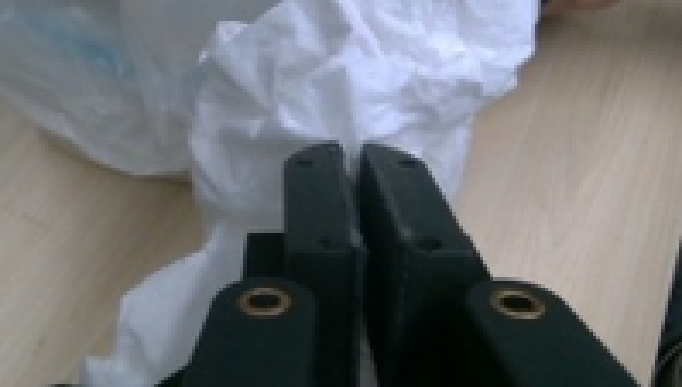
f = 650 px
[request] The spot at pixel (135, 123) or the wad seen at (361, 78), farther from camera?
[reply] The spot at pixel (135, 123)
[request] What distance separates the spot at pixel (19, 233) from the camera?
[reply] 33.2 cm
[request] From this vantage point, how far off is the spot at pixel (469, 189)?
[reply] 39.1 cm
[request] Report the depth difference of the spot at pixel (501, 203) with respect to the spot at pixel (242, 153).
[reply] 25.0 cm
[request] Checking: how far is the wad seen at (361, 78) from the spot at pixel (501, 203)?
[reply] 28.3 cm
